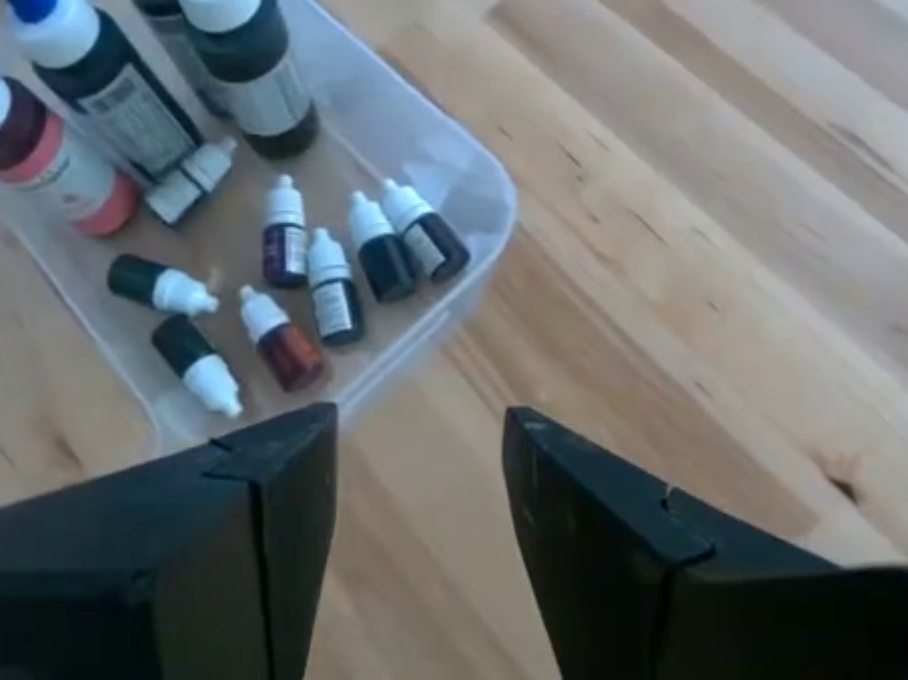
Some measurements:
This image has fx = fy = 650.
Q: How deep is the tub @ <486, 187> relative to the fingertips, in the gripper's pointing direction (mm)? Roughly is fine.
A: 188 mm
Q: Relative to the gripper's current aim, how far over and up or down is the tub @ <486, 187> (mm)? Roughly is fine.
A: right by 41 mm, up by 11 mm
